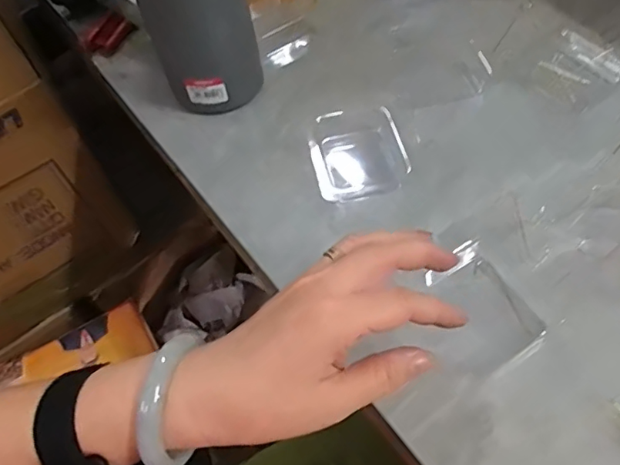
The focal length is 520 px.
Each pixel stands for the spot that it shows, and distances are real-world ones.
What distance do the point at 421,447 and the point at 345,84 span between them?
32.1 centimetres

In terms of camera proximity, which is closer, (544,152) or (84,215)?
(544,152)

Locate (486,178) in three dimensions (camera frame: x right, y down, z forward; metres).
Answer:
(0.138, -0.043, 0.398)

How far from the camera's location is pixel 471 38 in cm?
50.1

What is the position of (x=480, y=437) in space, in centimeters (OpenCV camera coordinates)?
(9.9, 11.9, 29.4)

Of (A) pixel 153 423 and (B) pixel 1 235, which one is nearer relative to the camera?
(A) pixel 153 423

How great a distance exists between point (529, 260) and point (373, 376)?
0.169 metres

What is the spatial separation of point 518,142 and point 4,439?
1.299 feet

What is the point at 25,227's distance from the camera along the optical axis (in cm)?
63.3

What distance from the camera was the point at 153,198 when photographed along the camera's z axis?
717 millimetres

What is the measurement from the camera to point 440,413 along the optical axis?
0.303 metres

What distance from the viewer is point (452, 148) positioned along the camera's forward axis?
1.375ft

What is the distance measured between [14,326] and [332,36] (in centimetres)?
56.3

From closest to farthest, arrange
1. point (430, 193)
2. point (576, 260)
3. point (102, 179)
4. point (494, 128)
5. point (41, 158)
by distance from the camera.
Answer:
point (576, 260)
point (430, 193)
point (494, 128)
point (41, 158)
point (102, 179)

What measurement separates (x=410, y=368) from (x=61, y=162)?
0.502m

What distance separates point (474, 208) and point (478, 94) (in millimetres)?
134

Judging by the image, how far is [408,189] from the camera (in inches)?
15.40

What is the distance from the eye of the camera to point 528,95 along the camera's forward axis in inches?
17.59

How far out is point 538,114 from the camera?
434 millimetres

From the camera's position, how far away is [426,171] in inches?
15.78

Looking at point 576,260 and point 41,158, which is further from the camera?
point 41,158

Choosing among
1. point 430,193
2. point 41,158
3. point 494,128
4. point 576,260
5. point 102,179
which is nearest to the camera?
point 576,260

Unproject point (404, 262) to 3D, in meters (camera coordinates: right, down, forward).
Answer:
(0.050, 0.015, 0.268)
